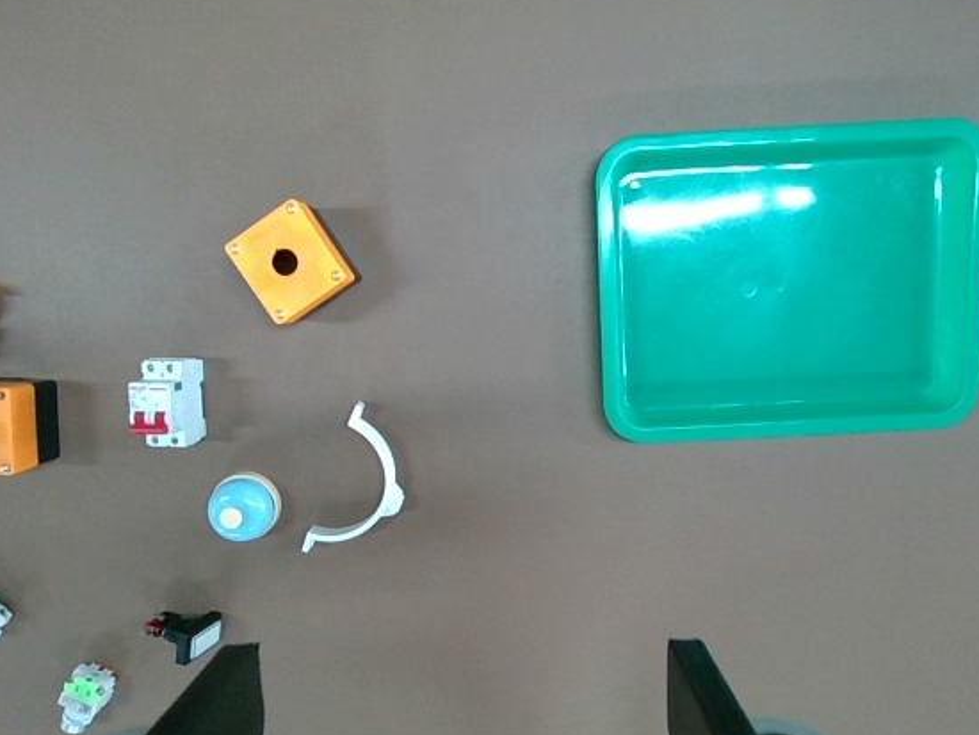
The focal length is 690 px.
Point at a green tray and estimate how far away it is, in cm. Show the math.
Location: (792, 271)
Endpoints: (790, 126), (804, 432)
Size in pixels = √((804 − 790)² + (432 − 126)²) = 306 px
True size ≈ 26.2 cm
Distance = focal length × true size / size in pixels = 690 × 26.2 / 306 = 59.1 cm
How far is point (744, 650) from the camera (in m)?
0.675
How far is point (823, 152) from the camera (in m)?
0.589
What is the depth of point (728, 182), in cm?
60.4
